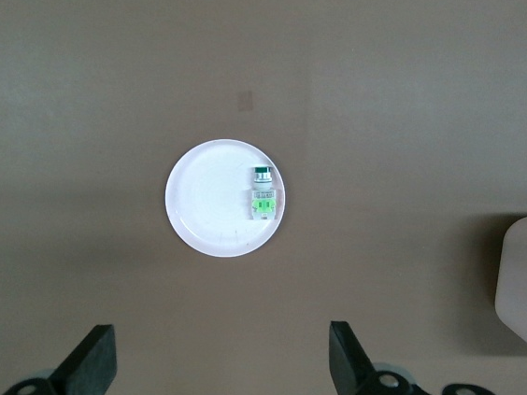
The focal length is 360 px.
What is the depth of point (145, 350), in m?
0.612
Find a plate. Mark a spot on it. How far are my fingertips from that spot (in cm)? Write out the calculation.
Where the fingertips would meet: pixel (225, 330), depth ≈ 16.4 cm
Plate: pixel (210, 180), depth ≈ 56.9 cm
Ahead = object depth - fingertip depth = 56.9 - 16.4 = 40.5 cm
Right of the fingertips ≈ -4.8 cm
Down from the fingertips ≈ -8.3 cm
Straight-line distance = sqrt(ahead^2 + right^2 + down^2) = sqrt(40.5^2 + (-4.8)^2 + (-8.3)^2) = 41.6 cm
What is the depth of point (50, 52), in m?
0.532
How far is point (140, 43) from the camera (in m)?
0.535
